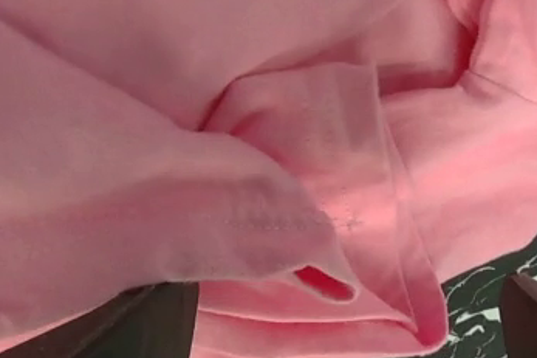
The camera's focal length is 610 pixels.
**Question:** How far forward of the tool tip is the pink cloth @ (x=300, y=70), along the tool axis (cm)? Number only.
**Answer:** 4.6

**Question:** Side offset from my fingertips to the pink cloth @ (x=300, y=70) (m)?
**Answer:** 0.011 to the left

